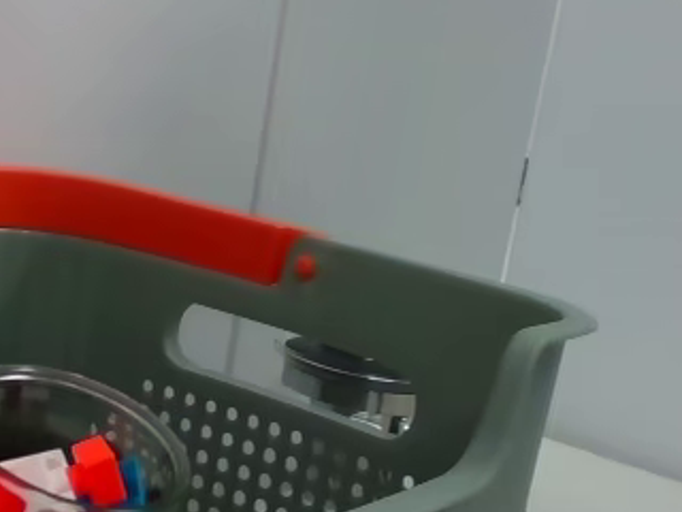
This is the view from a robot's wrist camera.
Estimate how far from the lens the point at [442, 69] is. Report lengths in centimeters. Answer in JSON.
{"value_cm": 84.0}
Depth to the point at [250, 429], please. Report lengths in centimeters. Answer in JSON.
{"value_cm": 48.5}
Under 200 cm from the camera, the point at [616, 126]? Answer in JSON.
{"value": true}
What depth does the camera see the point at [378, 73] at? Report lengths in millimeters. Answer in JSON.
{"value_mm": 766}
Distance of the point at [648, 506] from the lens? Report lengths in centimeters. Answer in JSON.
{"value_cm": 85.6}
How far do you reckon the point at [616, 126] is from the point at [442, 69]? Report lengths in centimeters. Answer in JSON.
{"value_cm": 19.1}
